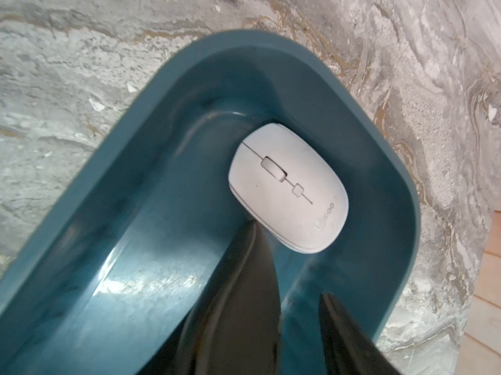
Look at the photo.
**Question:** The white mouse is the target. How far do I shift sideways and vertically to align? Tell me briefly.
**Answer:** Correction is 1.1 cm to the right and 2.5 cm up.

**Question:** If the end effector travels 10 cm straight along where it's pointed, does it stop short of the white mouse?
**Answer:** no

